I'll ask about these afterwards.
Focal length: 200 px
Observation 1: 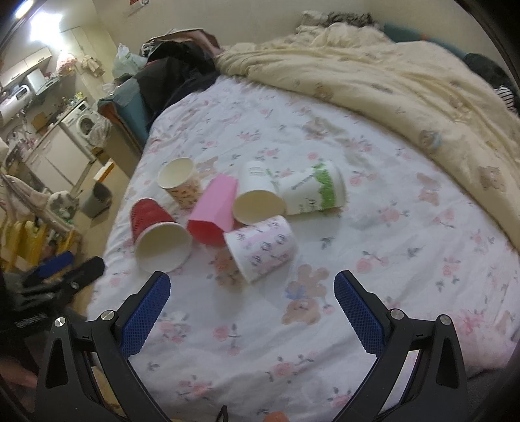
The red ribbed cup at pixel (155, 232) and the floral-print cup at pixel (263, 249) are 14.2 cm apart.
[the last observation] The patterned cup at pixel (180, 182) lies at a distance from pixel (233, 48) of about 99.3 cm.
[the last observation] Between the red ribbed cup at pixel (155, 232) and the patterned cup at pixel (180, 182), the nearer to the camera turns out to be the red ribbed cup.
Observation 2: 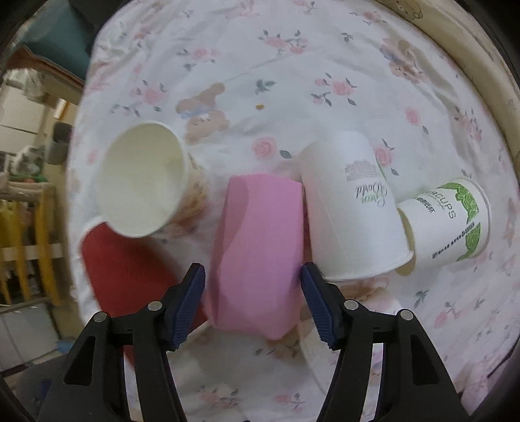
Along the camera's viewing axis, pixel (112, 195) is 10.5 cm out.
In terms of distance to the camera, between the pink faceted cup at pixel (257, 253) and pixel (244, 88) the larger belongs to pixel (244, 88).
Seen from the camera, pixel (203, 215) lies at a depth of 16.6 cm.
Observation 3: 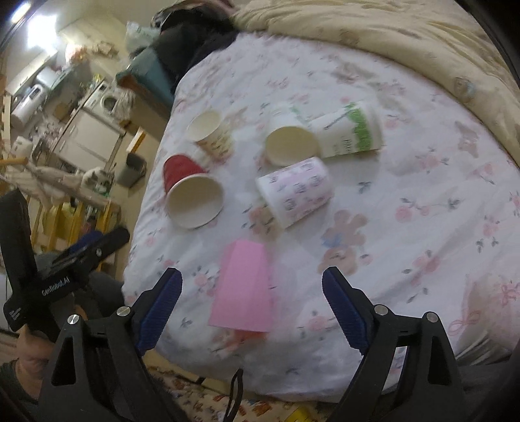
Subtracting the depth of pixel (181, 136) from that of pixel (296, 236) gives -17.3 cm.
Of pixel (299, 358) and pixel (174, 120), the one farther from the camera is pixel (174, 120).
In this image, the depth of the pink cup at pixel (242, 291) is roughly 18.5 cm.
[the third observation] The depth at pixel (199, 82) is 49.5 cm.
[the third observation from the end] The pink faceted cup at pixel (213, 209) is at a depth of 26.3 cm.
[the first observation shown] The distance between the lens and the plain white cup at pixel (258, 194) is 25.8 cm.
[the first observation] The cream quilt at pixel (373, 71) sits 37.1 cm from the camera.
